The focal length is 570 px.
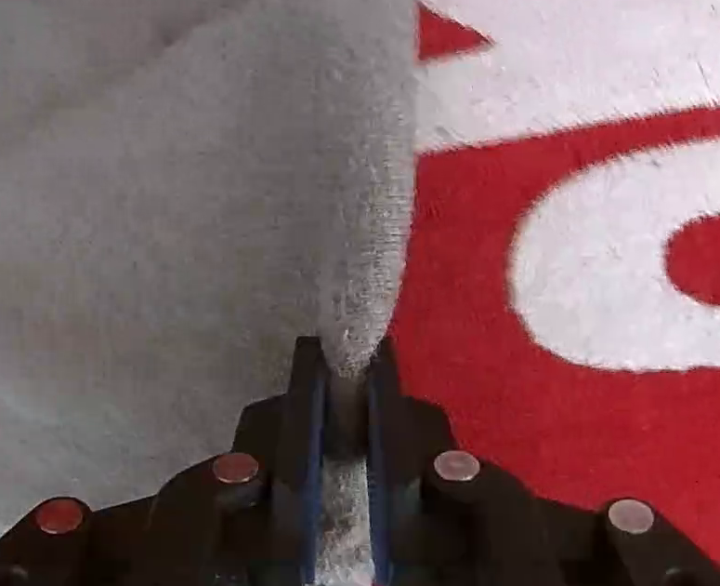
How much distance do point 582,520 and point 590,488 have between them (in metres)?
0.059

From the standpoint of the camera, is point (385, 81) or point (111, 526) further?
point (385, 81)

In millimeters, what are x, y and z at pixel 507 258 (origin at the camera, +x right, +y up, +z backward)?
(36, 8, -139)

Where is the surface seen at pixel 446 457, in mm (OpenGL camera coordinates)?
(13, -26, -87)

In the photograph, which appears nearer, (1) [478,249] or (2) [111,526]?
(2) [111,526]

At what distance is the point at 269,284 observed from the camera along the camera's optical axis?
0.139 m

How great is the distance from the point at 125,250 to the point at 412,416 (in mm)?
96

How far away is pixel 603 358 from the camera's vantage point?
0.131m

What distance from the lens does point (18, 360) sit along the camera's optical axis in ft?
0.520

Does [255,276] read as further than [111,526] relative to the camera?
Yes

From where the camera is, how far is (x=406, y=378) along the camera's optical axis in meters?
0.143

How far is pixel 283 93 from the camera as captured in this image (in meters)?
0.142

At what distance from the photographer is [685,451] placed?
0.124m

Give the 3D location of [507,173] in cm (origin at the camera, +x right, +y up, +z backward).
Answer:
(3.8, 2.9, -14.1)

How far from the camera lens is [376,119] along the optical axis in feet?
0.454

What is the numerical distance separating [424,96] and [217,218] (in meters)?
0.064

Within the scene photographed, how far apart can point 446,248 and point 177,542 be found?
0.099m

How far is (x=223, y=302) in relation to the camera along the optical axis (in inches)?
5.61

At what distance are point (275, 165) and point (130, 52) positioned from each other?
0.242 feet

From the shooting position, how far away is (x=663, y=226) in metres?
0.129

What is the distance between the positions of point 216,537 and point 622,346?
0.103 metres
